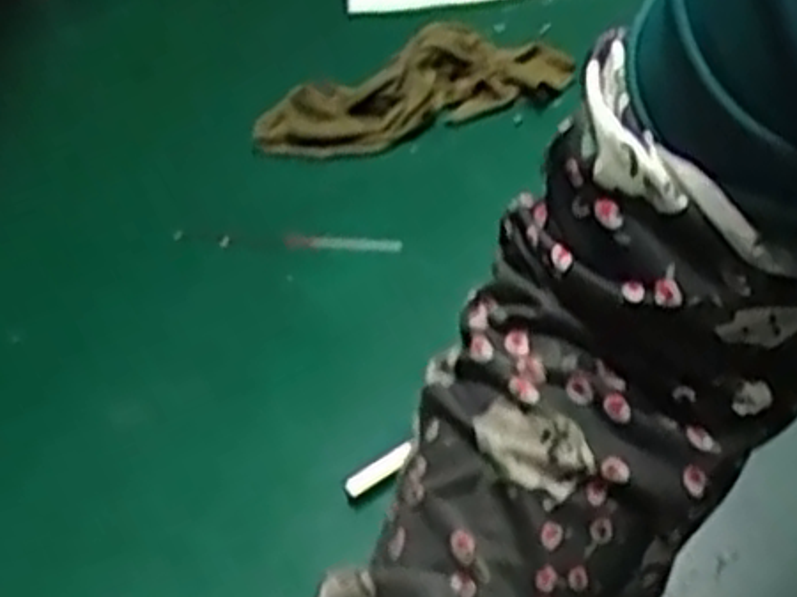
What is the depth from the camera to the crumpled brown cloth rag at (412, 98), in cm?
73.7
